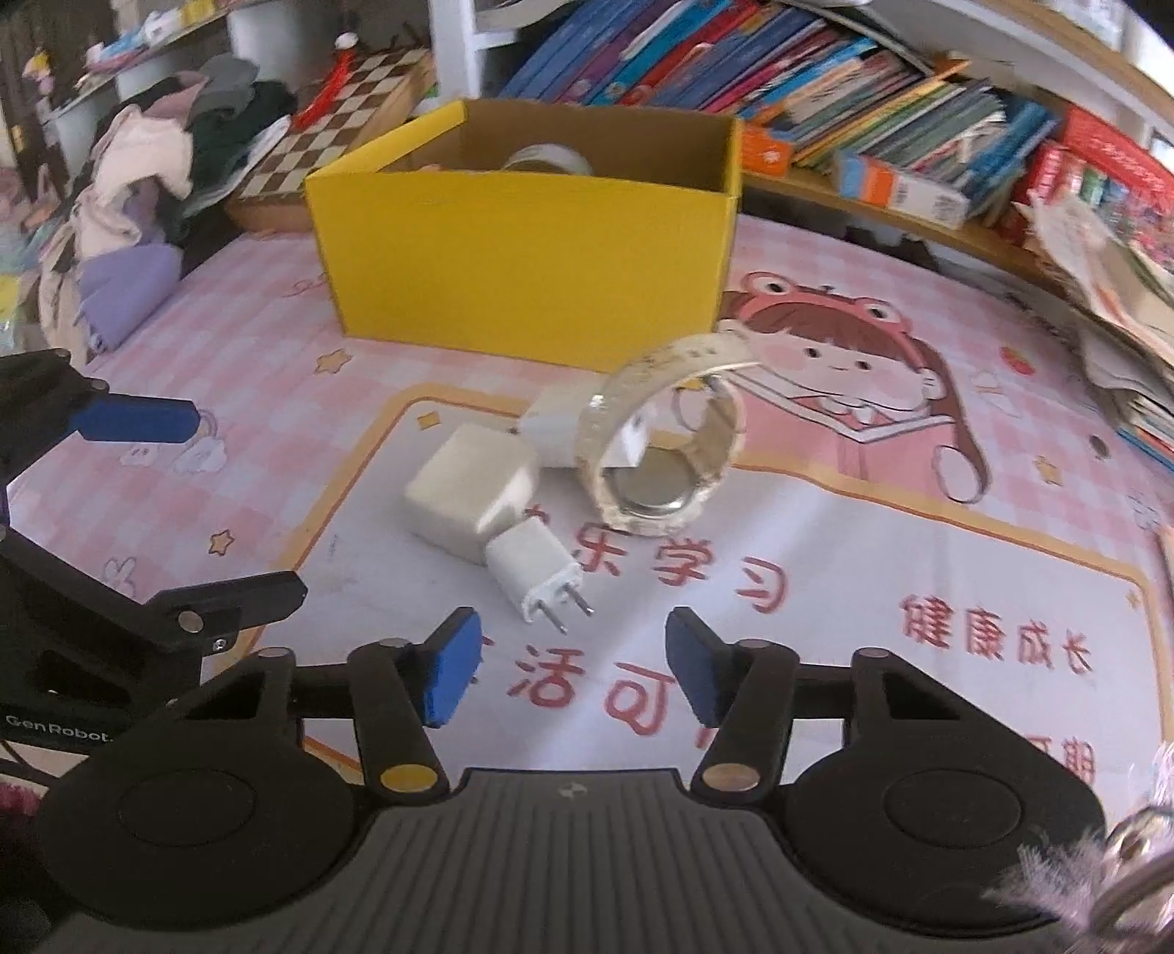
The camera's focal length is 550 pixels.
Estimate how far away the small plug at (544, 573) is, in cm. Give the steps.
Actual size ~ 2.9 cm
Opposite edges: (508, 600), (571, 555)
Apparent size = sqrt((571 - 508)**2 + (600 - 555)**2) = 77 px
Distance from the camera = focal length * actual size / apparent size = 550 * 2.9 / 77 = 20.7 cm
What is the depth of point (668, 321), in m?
0.269
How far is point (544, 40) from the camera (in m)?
0.481
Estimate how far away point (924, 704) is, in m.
0.066
